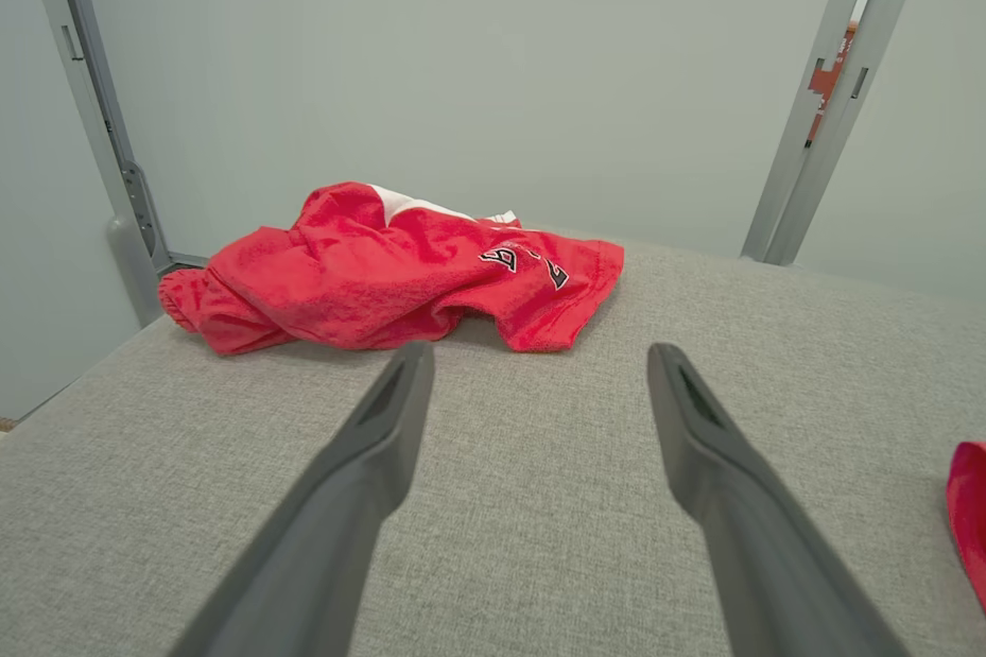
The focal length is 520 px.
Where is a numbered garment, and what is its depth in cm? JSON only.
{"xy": [366, 280], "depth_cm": 26.1}
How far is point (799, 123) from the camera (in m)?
0.64
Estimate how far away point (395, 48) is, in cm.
66.9
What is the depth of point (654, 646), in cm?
17.3
